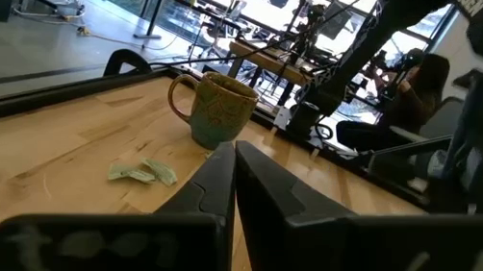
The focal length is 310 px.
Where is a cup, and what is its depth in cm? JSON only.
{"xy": [224, 101], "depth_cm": 49.9}
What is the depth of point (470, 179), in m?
0.291
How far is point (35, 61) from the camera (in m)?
2.767
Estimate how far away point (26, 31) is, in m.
3.335
